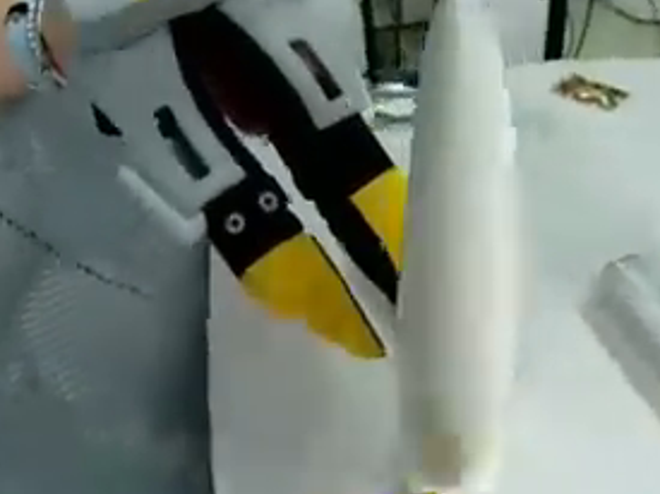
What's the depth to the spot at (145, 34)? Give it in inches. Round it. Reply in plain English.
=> Measured from the camera, the spot at (145, 34) is 5 in away.
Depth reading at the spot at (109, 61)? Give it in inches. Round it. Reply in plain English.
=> Measured from the camera, the spot at (109, 61) is 5 in away.
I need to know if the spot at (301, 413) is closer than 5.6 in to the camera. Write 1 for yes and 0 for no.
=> 0
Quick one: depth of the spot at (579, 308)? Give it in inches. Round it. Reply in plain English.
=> The camera is separated from the spot at (579, 308) by 9 in.
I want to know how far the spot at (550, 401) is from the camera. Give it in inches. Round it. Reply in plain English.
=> The spot at (550, 401) appears at a camera distance of 8 in.
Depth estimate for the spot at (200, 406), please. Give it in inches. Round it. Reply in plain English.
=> The picture puts the spot at (200, 406) at a depth of 9 in.
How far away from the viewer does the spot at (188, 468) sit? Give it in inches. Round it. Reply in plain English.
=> The spot at (188, 468) is at a depth of 8 in.
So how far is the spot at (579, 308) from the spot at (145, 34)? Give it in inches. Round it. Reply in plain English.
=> The direct distance between the spot at (579, 308) and the spot at (145, 34) works out to 9 in.
